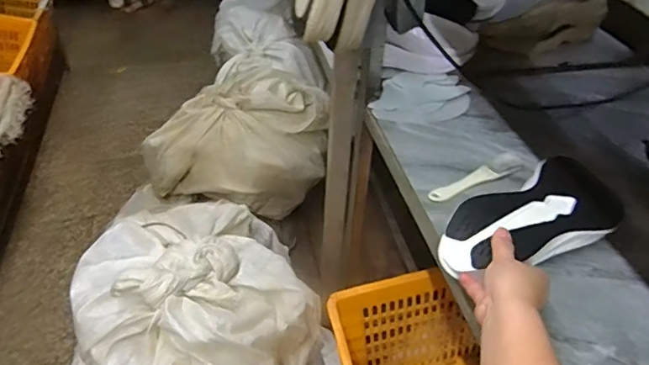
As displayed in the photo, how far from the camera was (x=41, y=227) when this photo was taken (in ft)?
6.350

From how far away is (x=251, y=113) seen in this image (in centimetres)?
153.8

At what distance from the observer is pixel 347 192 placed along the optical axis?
1.030 metres

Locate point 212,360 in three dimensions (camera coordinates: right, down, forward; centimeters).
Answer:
(-20.6, 32.7, 93.8)

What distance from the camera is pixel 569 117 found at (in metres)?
0.857

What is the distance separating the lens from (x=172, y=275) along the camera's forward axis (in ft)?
3.260

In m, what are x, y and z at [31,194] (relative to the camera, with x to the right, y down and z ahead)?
(-1.195, 0.050, 2.082)

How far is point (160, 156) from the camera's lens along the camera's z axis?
5.178 feet

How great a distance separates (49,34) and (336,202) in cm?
216.6

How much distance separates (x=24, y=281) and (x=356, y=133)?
4.636 ft

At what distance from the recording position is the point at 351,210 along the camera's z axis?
3.458ft

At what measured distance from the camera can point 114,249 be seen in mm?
1165

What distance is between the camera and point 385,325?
115.0 centimetres

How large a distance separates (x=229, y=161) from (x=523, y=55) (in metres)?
0.900

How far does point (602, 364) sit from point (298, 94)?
1230 millimetres

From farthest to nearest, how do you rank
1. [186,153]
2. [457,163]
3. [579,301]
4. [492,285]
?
[186,153] > [457,163] > [579,301] > [492,285]

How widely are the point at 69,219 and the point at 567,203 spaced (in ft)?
6.184

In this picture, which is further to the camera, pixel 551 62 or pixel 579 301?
pixel 551 62

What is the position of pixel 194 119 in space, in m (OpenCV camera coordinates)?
(-0.394, -0.190, 1.547)

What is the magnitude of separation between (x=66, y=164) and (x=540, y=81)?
6.792 ft

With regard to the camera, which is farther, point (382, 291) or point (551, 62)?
point (382, 291)

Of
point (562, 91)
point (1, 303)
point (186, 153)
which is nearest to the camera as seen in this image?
point (562, 91)

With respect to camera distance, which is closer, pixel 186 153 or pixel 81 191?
pixel 186 153
